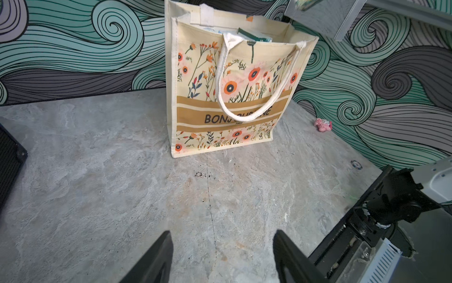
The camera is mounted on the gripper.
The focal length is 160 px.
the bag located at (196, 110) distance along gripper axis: 30 centimeters
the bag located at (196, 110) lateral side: Left
